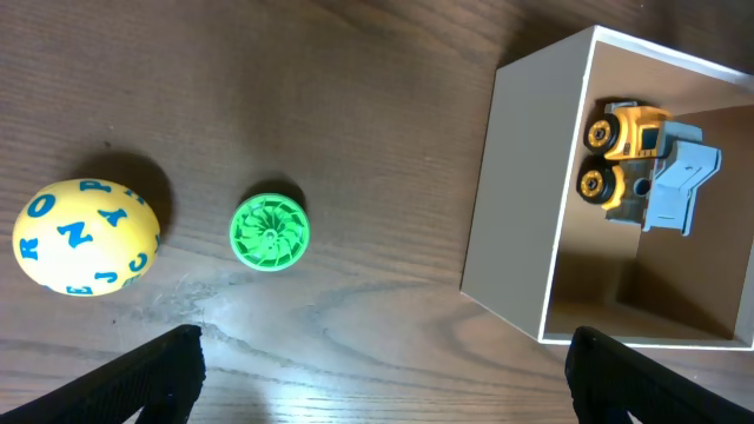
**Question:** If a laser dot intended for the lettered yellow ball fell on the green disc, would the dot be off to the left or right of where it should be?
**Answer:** right

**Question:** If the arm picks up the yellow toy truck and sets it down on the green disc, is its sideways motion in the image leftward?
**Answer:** yes

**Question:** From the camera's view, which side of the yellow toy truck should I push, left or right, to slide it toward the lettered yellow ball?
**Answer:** right

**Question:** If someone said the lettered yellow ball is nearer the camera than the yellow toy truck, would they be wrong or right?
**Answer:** right

